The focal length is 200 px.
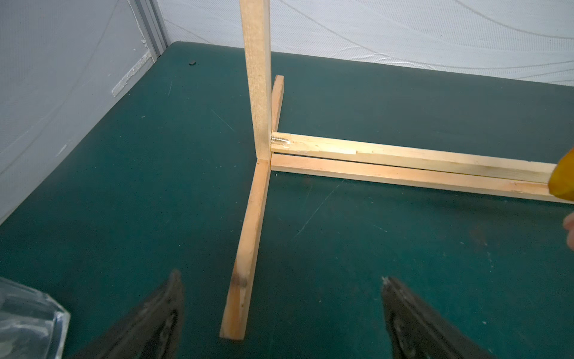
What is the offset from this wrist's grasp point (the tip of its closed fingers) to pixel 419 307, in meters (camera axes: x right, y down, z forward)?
(0.048, -0.005, -0.023)

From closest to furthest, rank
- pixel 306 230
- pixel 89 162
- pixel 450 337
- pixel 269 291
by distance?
pixel 450 337 < pixel 269 291 < pixel 306 230 < pixel 89 162

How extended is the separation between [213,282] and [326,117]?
0.216 meters

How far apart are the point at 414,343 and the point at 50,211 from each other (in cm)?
27.2

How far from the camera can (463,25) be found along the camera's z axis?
0.324 meters

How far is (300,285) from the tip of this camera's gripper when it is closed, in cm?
6.2

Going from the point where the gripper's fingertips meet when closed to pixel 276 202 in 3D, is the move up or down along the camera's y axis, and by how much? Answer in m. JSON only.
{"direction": "up", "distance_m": 0.026}

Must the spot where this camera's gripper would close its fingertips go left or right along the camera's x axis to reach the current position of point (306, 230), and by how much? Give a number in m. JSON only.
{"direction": "right", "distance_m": 0.019}

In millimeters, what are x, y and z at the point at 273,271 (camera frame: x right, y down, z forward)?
(-8, 70, 154)

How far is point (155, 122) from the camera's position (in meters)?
0.241

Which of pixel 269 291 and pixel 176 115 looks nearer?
pixel 269 291

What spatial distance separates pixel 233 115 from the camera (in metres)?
0.254

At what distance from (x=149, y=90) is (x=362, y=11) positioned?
34.6cm

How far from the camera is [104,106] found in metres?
0.307

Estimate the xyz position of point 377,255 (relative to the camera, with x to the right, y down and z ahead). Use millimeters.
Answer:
(76, 63, 164)

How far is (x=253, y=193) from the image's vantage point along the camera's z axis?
0.165 meters

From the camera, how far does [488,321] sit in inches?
5.59

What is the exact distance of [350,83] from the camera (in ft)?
1.031

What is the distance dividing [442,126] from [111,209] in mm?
382

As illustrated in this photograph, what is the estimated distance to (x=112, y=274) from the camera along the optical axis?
0.148m

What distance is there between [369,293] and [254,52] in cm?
17.1

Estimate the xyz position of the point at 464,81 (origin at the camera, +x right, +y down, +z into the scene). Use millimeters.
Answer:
(305, -146, 338)

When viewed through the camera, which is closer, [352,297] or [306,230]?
[352,297]

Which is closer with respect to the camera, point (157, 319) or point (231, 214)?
point (157, 319)

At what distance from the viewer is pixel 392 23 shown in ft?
1.090

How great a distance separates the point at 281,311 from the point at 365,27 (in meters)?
0.404

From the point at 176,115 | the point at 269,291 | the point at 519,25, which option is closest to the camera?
the point at 269,291
